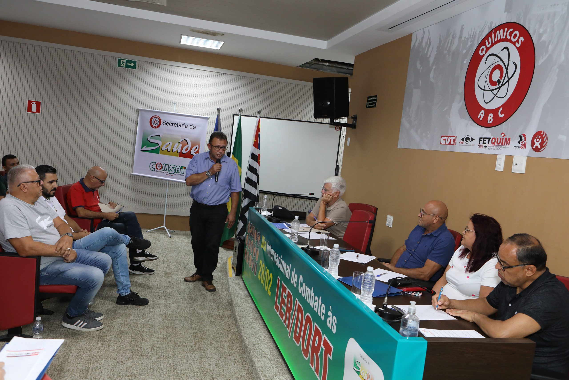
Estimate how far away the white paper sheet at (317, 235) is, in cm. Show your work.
Edge pixels: (298, 232), (335, 239)
Actual size ≈ 33.2 cm
Apparent size = √((335 - 298)² + (239 - 232)²) = 38 px
Focal length ≈ 400 px
Distance from the camera = focal length × actual size / apparent size = 400 × 33.2 / 38 = 349.5 cm
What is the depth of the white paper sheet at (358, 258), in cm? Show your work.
Edge pixels: (340, 254), (371, 260)
Actual size ≈ 22.5 cm
Apparent size = √((371 - 340)² + (260 - 254)²) = 32 px
Distance from the camera = focal length × actual size / apparent size = 400 × 22.5 / 32 = 281.2 cm
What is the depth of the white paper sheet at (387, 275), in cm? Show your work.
Edge pixels: (374, 269), (405, 277)
Actual size ≈ 20.4 cm
Apparent size = √((405 - 374)² + (277 - 269)²) = 32 px
Distance from the camera = focal length × actual size / apparent size = 400 × 20.4 / 32 = 255.0 cm
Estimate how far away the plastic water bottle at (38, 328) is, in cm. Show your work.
Edge pixels: (38, 316), (37, 338)
Actual size ≈ 15.4 cm
Apparent size = √((38 - 37)² + (338 - 316)²) = 22 px
Distance from the camera = focal length × actual size / apparent size = 400 × 15.4 / 22 = 280.0 cm
